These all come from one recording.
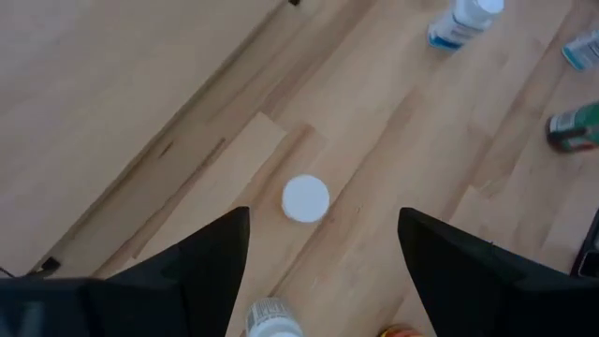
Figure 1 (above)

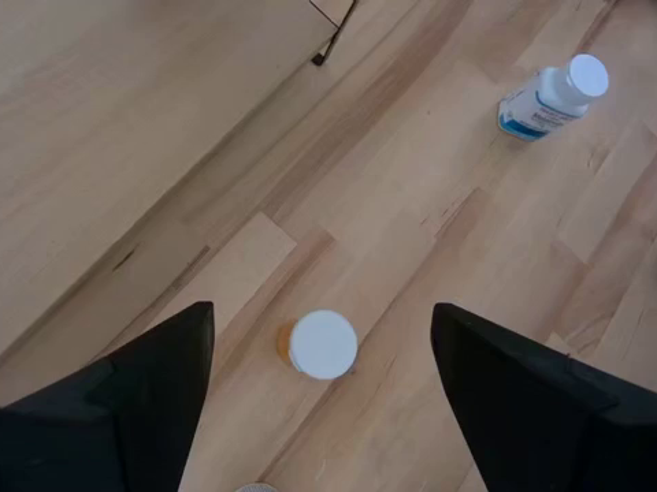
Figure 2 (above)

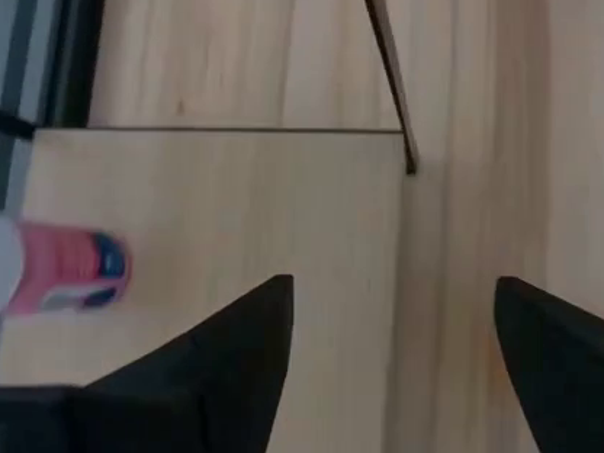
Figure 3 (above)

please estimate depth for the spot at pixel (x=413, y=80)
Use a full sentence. The distance between the lens and the spot at pixel (x=413, y=80) is 25.0 cm.
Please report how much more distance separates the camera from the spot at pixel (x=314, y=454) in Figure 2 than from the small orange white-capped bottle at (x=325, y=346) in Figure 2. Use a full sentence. The spot at pixel (x=314, y=454) in Figure 2 is more remote from the camera than the small orange white-capped bottle at (x=325, y=346) in Figure 2 by 5.0 cm.
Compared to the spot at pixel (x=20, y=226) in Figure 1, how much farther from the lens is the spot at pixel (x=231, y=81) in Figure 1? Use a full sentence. The spot at pixel (x=231, y=81) in Figure 1 is more remote from the camera than the spot at pixel (x=20, y=226) in Figure 1 by 10.2 cm.
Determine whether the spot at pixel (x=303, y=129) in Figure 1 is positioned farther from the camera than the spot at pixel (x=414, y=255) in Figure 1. yes
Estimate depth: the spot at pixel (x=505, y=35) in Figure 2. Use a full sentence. The spot at pixel (x=505, y=35) in Figure 2 sits 48.2 cm from the camera.
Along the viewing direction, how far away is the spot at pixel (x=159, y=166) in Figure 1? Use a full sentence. The spot at pixel (x=159, y=166) in Figure 1 lies at roughly 32.2 cm from the camera.
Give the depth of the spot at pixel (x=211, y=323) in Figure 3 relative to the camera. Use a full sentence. The z-distance from the camera to the spot at pixel (x=211, y=323) in Figure 3 is 8.1 cm.
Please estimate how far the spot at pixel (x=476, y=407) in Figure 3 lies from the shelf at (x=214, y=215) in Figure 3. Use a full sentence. The distance of the spot at pixel (x=476, y=407) in Figure 3 from the shelf at (x=214, y=215) in Figure 3 is about 15.6 cm.
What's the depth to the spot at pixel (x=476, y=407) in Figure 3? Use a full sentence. The camera is separated from the spot at pixel (x=476, y=407) in Figure 3 by 22.1 cm.
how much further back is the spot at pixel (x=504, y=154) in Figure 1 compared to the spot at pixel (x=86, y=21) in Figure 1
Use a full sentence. The depth gap between the spot at pixel (x=86, y=21) in Figure 1 and the farther spot at pixel (x=504, y=154) in Figure 1 is 14.2 cm.
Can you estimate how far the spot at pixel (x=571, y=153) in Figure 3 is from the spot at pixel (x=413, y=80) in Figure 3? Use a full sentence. The Euclidean distance from the spot at pixel (x=413, y=80) in Figure 3 to the spot at pixel (x=571, y=153) in Figure 3 measures 9.1 cm.
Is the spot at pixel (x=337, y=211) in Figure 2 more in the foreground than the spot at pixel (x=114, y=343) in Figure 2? no
